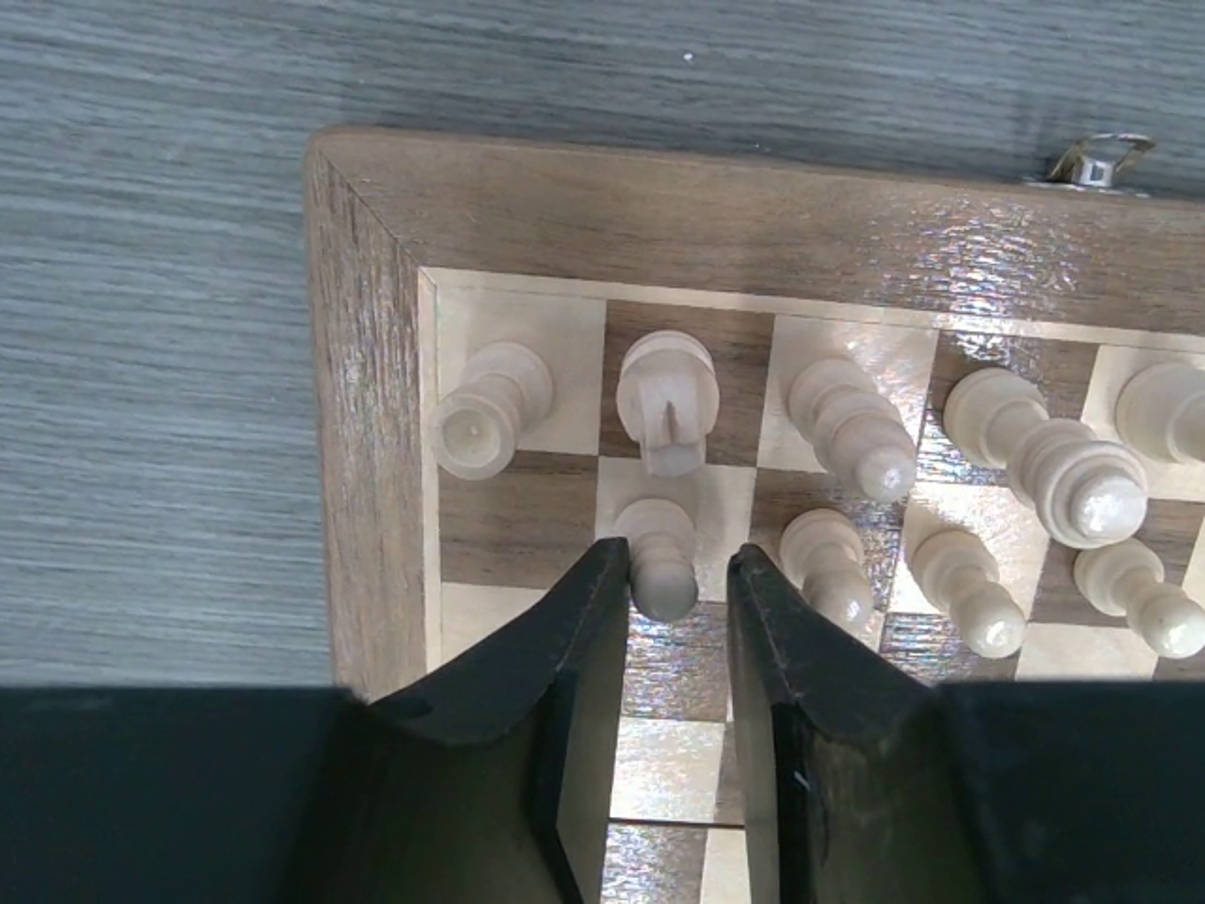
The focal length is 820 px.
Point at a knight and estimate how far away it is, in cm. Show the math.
Pixel: (669, 396)
Opposite edges: (618, 404), (718, 404)
Size in the image = 718 - 618 = 100 px
Real size ≈ 1.6 cm
Distance from the camera = focal length × real size / size in the image = 820 × 1.6 / 100 = 13.1 cm
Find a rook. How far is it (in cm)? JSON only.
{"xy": [488, 405], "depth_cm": 12.2}
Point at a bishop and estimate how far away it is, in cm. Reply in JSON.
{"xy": [851, 430], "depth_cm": 12.0}
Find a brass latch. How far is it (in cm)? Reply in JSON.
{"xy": [1096, 159], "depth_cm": 15.0}
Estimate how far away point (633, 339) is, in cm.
15.0
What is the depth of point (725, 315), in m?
0.15
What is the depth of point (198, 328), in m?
0.17
